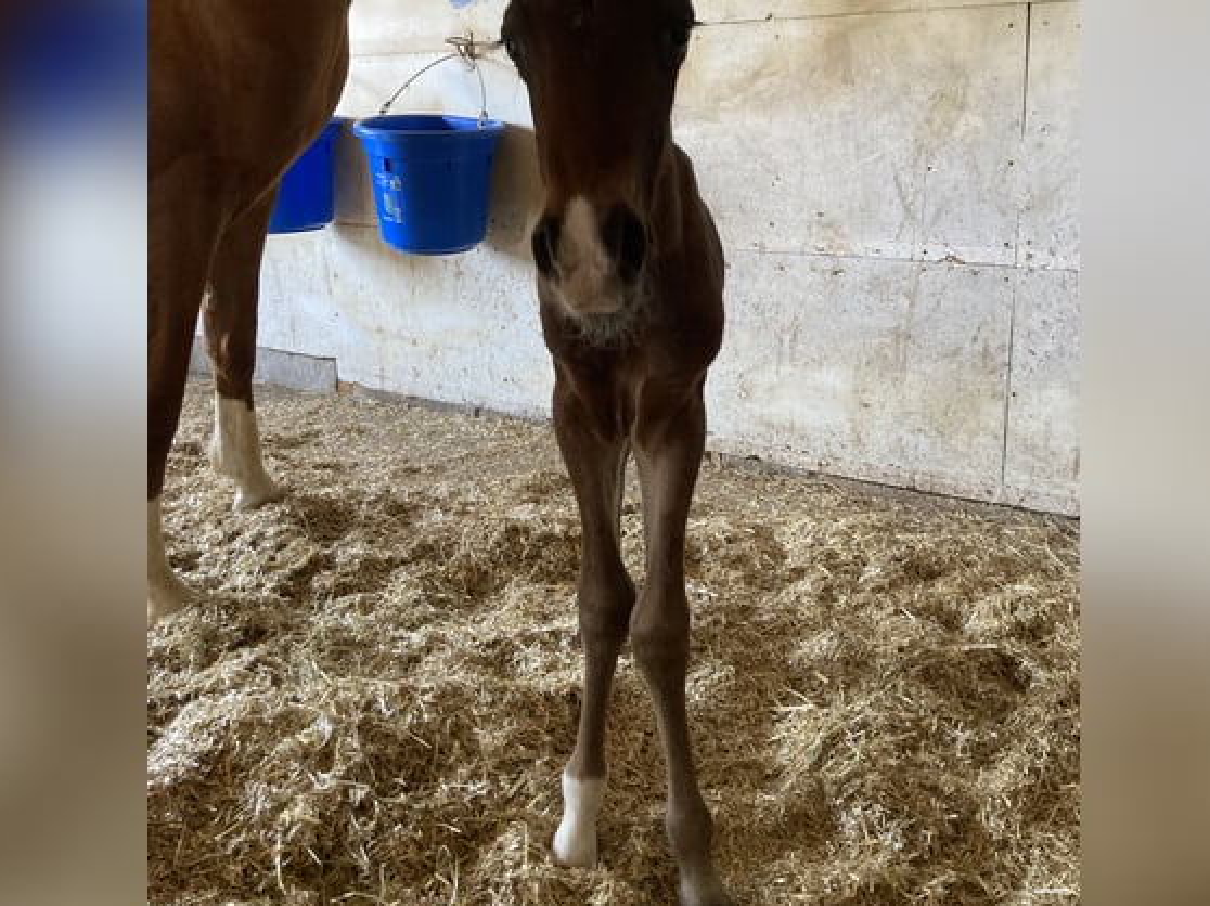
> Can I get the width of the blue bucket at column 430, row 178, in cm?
About 26.0 cm.
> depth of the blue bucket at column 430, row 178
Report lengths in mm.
About 2134 mm.
